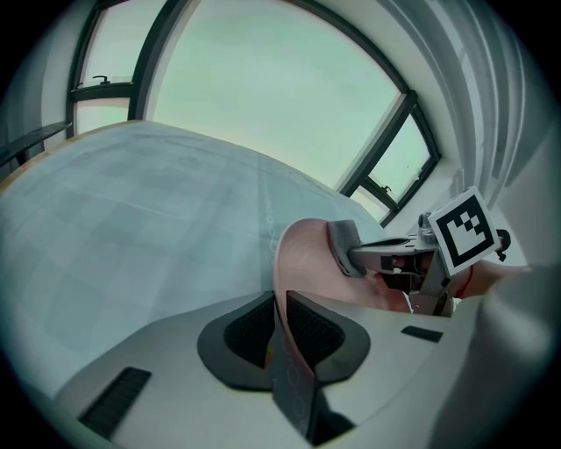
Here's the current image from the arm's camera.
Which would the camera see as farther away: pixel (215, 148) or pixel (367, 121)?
pixel (367, 121)
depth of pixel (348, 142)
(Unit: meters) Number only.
0.799
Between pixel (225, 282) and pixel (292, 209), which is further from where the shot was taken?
pixel (292, 209)
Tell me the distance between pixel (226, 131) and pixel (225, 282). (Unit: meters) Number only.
0.896
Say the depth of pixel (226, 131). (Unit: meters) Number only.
0.677
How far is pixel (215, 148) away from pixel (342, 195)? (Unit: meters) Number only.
0.624
